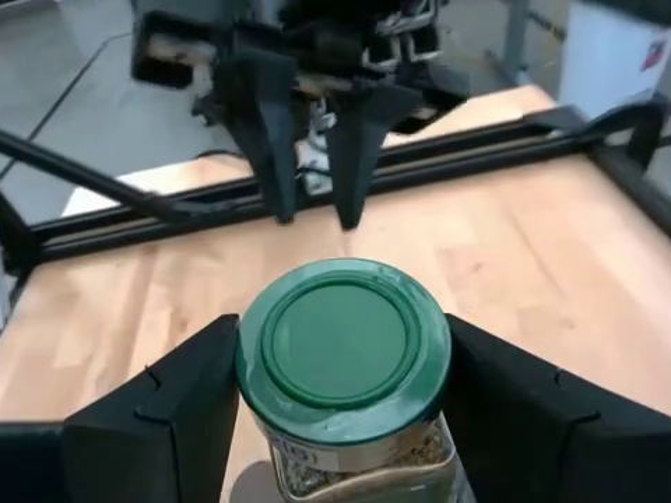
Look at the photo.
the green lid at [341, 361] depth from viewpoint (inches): 3.5
